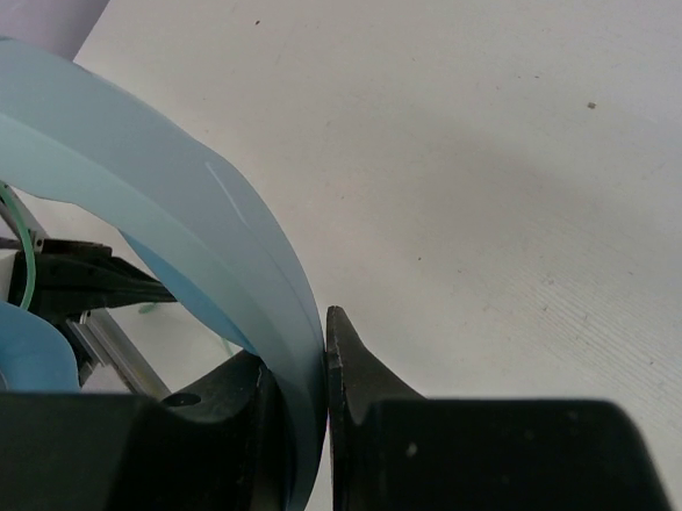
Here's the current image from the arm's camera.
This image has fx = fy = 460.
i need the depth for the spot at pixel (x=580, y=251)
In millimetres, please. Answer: 375mm
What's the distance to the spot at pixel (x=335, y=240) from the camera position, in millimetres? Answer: 469mm
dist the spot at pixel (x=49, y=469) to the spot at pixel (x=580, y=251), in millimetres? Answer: 408mm
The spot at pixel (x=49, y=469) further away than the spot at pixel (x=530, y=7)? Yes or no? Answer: no
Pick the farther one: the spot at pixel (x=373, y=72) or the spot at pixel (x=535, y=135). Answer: the spot at pixel (x=373, y=72)
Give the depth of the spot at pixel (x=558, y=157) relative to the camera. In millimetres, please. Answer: 397mm
